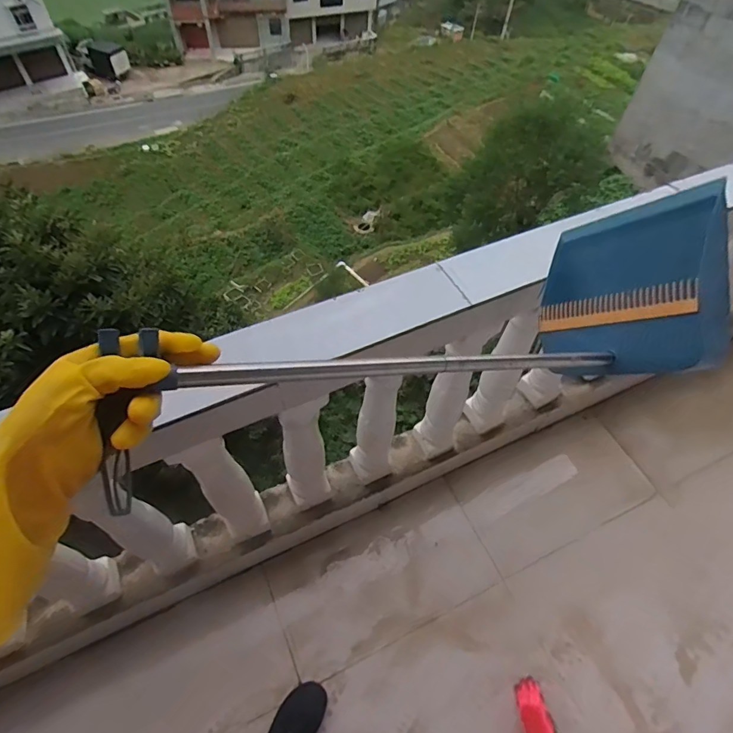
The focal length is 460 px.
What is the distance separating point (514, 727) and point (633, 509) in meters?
0.713

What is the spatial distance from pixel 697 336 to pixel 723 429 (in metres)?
1.318

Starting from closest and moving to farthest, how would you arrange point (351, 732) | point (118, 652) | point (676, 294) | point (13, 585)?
point (13, 585) < point (676, 294) < point (351, 732) < point (118, 652)

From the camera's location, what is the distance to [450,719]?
1.133 m

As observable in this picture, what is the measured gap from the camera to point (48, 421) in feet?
0.968

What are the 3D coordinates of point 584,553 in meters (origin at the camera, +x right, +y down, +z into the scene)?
(0.647, 0.556, 1.364)

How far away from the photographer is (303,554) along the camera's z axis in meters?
1.344

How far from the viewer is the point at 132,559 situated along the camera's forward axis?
1171mm

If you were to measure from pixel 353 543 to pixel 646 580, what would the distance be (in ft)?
2.776

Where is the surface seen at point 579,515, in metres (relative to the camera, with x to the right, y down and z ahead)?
(0.666, 0.467, 1.438)

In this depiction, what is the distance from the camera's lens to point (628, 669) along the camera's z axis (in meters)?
1.184

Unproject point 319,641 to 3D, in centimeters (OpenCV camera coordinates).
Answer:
(-12.6, 73.0, 122.0)

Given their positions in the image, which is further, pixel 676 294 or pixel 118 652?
pixel 118 652

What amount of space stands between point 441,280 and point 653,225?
32.3 cm

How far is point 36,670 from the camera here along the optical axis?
1.140m

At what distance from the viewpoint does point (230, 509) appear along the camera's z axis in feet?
3.406

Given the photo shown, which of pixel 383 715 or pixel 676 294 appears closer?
pixel 676 294

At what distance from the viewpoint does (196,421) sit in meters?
0.666

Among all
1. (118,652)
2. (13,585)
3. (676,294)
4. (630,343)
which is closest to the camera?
(13,585)

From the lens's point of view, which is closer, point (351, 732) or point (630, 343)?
point (630, 343)

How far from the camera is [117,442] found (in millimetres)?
326

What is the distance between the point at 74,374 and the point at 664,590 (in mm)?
1570

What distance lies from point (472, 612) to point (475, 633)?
0.050 m
